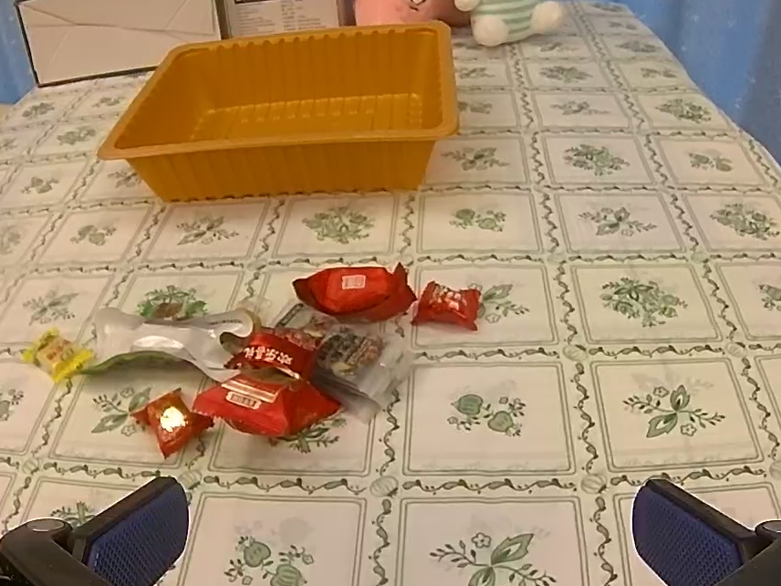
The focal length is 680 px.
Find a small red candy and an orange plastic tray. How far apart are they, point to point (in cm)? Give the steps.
Small red candy: pixel (440, 305), depth: about 39.8 cm
Orange plastic tray: pixel (338, 108), depth: about 62.4 cm
Difference across the image: about 21.1 cm
Depth difference = 62.4 - 39.8 = 22.6 cm
Distance = sqrt(difference across the image^2 + depth difference^2) = sqrt(21.1^2 + 22.6^2) = 30.9 cm
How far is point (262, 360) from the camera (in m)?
0.349
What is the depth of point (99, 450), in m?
0.349
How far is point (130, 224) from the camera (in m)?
0.513
